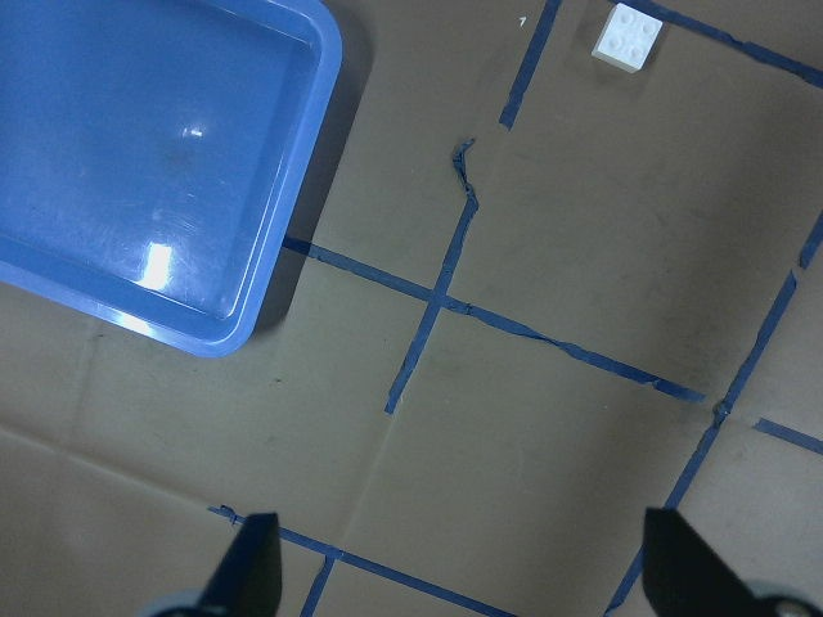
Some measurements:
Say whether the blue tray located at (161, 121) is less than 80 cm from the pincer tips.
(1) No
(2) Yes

2

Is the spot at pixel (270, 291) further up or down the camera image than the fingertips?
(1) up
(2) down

1

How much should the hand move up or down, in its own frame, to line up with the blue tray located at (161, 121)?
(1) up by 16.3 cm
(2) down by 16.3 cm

1

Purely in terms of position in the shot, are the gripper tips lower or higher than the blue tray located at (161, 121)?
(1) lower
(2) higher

1

